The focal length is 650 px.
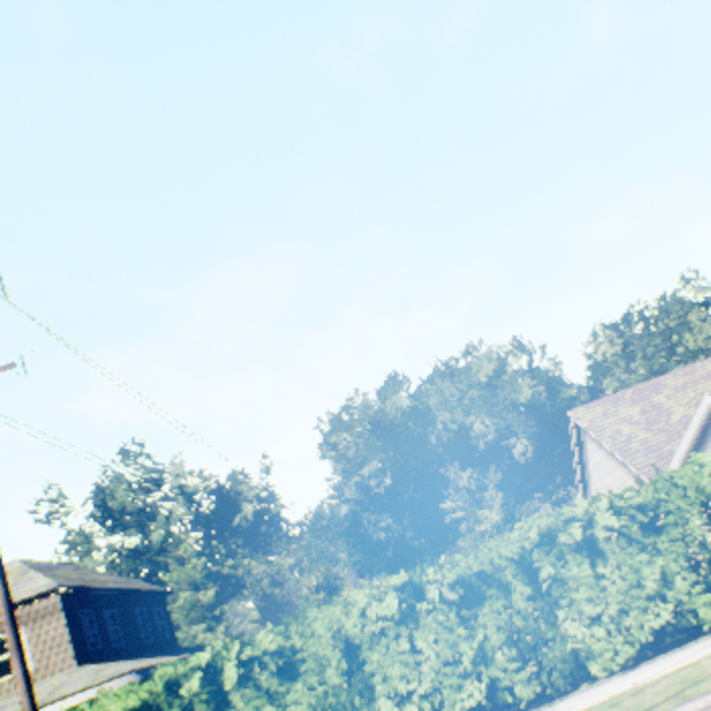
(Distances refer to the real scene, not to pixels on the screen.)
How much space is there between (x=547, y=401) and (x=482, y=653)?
6716 centimetres

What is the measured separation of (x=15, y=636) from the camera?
1067 cm

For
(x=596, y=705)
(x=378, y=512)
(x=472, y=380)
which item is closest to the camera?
(x=596, y=705)

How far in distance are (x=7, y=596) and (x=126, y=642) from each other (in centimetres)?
1941

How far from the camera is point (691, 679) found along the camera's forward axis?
27.7 ft

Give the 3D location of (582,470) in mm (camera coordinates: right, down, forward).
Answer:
(10870, 5583, 29343)

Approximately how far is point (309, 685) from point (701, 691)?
6.70 m

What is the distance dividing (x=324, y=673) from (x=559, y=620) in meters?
4.46

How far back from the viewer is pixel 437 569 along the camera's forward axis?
11880mm

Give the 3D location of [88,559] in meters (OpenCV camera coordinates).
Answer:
(-31.19, 24.99, 79.43)

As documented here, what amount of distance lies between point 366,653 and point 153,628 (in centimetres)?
2323

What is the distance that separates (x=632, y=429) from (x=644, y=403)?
86.3 inches

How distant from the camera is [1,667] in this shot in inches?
1038

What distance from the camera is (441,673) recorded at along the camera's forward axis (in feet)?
35.4

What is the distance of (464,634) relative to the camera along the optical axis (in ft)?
36.6

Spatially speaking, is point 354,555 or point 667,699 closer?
point 667,699

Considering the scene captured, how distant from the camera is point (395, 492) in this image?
57.1 meters

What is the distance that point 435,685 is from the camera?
424 inches

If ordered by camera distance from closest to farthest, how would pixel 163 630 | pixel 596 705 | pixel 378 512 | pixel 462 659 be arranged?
pixel 596 705
pixel 462 659
pixel 163 630
pixel 378 512

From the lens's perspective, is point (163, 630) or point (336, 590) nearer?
point (163, 630)

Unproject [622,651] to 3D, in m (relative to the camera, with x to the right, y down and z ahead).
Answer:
(4.82, 5.34, 10.56)

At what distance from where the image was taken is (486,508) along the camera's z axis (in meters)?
34.1

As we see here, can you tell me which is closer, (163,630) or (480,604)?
(480,604)
